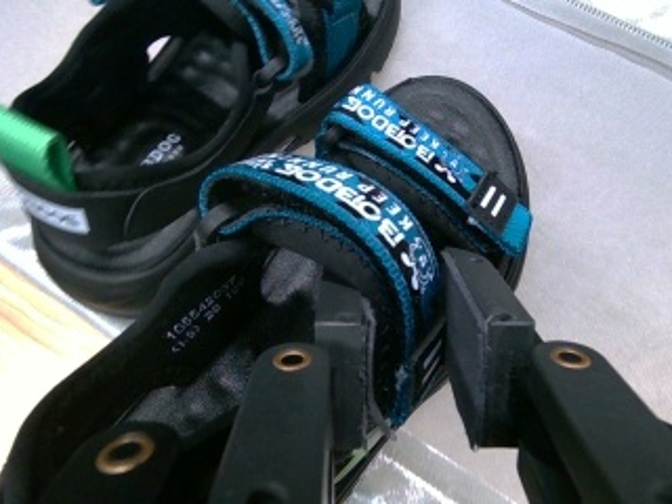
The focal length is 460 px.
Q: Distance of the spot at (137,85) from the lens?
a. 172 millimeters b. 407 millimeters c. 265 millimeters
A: a
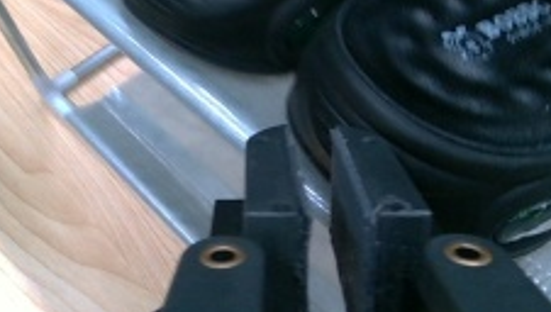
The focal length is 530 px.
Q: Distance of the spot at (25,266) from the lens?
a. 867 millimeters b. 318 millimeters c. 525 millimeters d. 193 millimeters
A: b
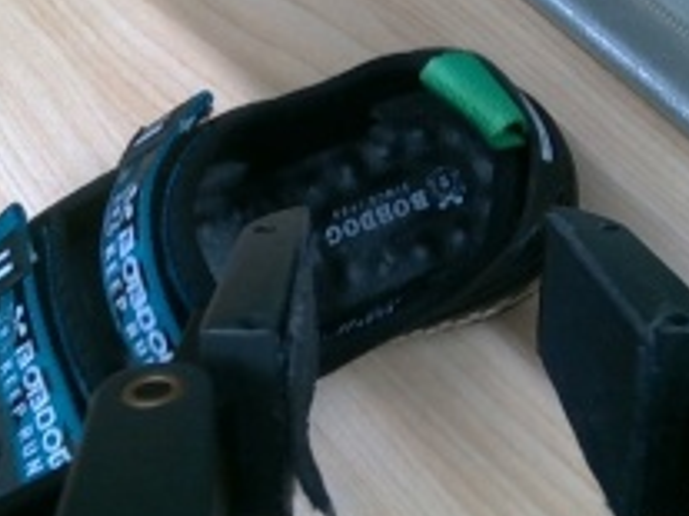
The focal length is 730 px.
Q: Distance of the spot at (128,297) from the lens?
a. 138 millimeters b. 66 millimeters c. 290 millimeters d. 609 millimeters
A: a
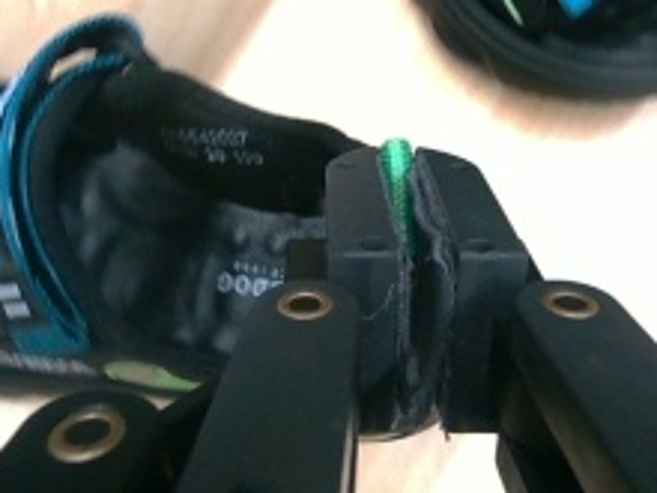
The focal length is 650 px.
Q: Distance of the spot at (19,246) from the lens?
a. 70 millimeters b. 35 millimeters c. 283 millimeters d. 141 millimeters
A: d
